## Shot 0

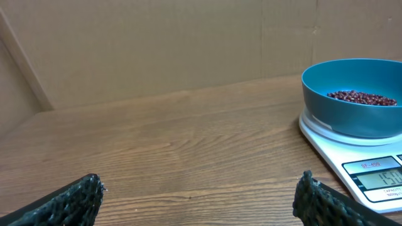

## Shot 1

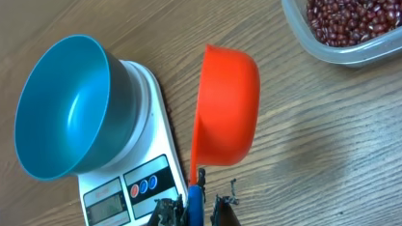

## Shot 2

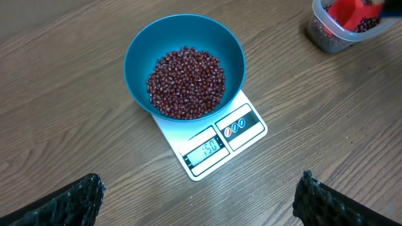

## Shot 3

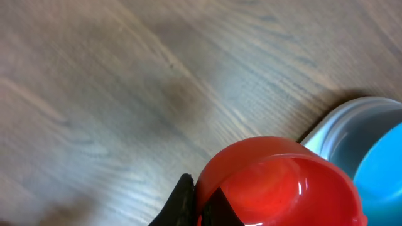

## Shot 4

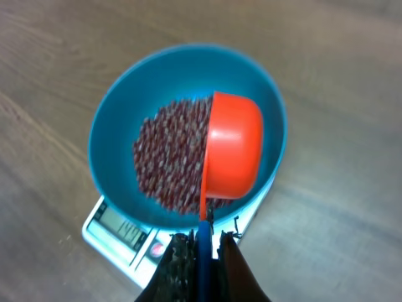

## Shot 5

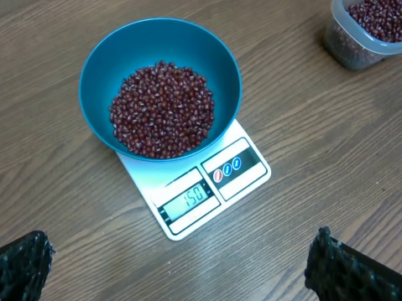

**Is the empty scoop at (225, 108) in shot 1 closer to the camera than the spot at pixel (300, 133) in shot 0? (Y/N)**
Y

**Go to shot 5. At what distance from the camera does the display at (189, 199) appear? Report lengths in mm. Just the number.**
328

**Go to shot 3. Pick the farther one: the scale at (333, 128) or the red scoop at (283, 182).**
scale

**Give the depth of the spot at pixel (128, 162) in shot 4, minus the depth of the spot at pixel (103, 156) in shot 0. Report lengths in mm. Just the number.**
-122

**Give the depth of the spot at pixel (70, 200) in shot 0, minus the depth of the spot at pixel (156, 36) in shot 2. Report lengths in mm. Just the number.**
-246

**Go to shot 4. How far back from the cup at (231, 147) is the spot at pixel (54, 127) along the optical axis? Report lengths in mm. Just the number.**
247

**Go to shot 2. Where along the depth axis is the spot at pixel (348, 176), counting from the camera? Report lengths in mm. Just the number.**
335

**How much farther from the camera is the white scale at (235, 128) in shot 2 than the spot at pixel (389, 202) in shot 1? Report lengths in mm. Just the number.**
86

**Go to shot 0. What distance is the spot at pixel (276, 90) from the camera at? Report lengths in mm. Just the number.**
529

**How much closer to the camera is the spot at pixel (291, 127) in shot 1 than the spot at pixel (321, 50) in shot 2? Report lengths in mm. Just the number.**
100

